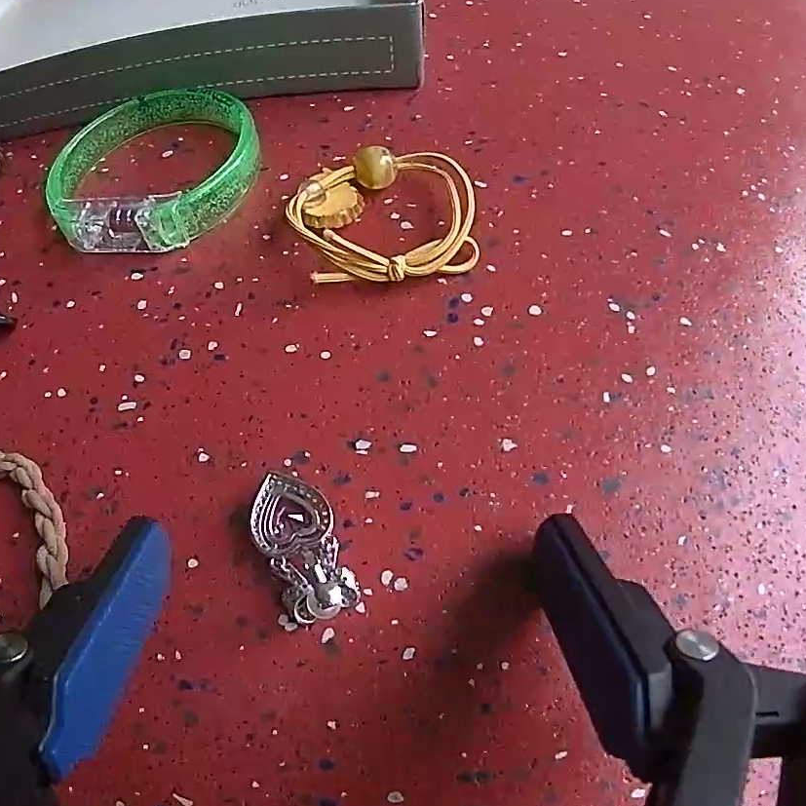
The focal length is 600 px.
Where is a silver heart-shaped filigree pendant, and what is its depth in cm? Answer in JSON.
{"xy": [302, 550], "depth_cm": 12.1}
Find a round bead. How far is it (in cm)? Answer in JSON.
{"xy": [374, 169], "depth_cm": 17.1}
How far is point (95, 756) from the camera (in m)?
0.105
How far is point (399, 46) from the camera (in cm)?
18.9
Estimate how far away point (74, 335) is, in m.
0.162
